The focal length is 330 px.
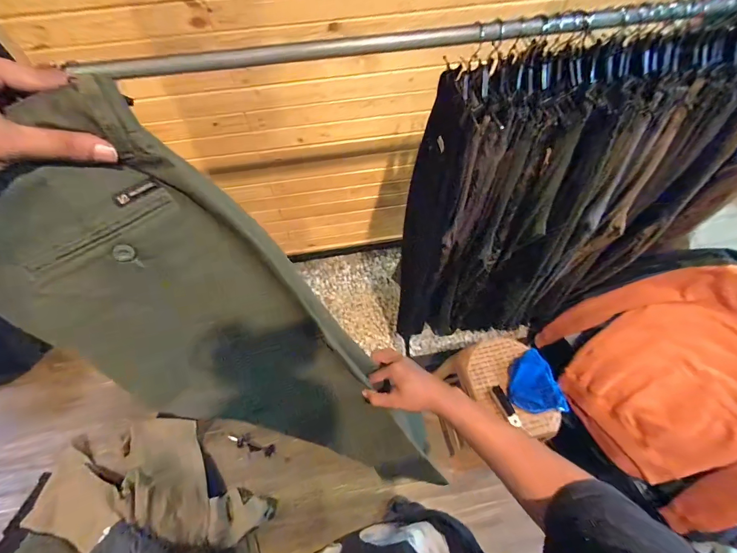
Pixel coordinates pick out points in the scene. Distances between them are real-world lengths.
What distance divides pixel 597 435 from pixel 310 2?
1518 millimetres

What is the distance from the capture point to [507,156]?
0.713 metres

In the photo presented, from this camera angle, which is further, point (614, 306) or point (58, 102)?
point (614, 306)

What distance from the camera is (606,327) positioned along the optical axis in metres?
1.166

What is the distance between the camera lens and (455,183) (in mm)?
753

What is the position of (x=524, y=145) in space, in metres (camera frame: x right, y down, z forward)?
(0.327, -0.275, 0.690)

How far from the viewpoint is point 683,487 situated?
3.164 ft

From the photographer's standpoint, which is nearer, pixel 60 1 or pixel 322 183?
pixel 60 1

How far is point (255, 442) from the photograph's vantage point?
1356 mm

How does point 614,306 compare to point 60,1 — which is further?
point 614,306

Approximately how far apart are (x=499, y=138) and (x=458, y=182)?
120 millimetres

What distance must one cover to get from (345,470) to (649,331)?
1.188 m

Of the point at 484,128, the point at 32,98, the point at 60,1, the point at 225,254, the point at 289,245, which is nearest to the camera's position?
the point at 32,98

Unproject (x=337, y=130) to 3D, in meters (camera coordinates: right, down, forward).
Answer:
(-0.111, -0.521, 1.170)

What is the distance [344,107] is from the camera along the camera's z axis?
1.103 metres

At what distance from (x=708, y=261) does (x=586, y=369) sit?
528 millimetres

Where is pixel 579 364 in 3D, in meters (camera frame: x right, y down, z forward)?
(0.730, 0.306, 1.138)

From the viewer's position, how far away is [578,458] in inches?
43.61

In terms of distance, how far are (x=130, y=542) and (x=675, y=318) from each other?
1.900 m

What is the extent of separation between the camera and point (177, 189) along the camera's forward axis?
0.990 ft

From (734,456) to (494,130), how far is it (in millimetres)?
1067

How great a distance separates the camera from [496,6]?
838 mm

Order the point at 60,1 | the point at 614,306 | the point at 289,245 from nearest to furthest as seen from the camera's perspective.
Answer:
1. the point at 60,1
2. the point at 614,306
3. the point at 289,245
